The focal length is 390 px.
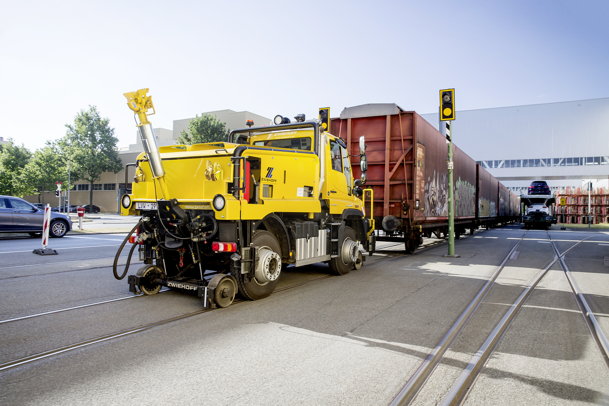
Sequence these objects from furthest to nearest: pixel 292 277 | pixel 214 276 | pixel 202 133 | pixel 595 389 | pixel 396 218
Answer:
pixel 202 133
pixel 396 218
pixel 292 277
pixel 214 276
pixel 595 389

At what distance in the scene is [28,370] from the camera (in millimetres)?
3211

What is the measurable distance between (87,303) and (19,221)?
11488 millimetres

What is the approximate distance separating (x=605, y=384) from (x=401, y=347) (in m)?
1.64

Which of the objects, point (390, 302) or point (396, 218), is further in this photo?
point (396, 218)

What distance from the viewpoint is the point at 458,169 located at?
57.8 feet

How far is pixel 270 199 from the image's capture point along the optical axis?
18.9ft

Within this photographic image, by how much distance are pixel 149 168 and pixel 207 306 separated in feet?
7.52

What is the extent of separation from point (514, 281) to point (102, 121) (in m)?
56.9

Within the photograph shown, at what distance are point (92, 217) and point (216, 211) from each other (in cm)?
3989

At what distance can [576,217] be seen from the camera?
1838 inches

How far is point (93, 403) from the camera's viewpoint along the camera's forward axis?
2.68 meters

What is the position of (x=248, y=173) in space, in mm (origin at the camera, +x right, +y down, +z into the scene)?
(-752, -398, 5195)

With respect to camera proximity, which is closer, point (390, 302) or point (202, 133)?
point (390, 302)

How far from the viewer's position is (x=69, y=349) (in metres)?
3.69

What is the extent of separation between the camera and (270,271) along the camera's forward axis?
228 inches

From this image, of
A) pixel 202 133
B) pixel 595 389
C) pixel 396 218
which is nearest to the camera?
pixel 595 389

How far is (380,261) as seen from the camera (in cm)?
1011

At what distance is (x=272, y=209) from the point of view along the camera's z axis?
5.71m

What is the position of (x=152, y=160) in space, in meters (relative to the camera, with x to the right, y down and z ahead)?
(-2.10, -0.58, 5.33)

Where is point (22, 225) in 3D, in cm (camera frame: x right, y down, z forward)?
(-1034, 84, 1420)

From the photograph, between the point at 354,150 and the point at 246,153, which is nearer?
the point at 246,153

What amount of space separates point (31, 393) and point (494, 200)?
3170 cm
